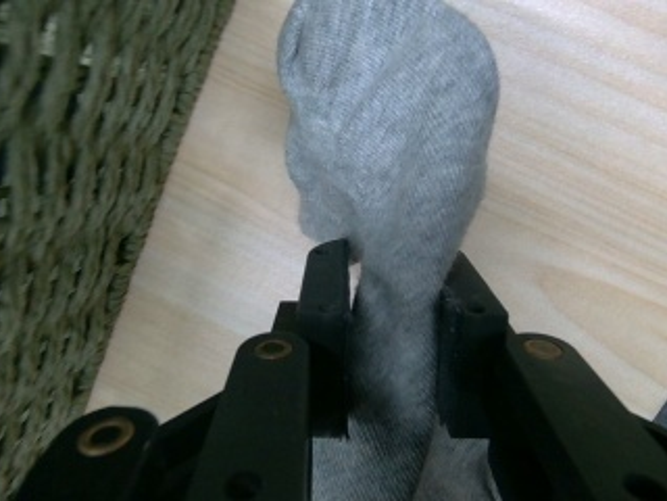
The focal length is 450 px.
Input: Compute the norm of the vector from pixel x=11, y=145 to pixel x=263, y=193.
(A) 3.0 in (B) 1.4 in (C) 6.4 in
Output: A
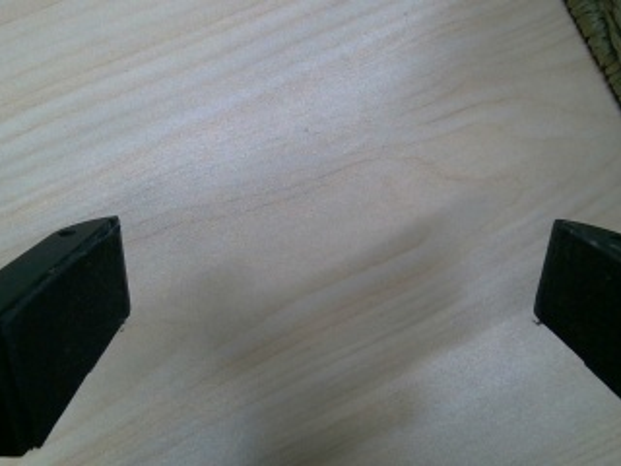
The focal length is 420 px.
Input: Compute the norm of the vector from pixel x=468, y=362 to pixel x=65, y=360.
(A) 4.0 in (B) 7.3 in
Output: A
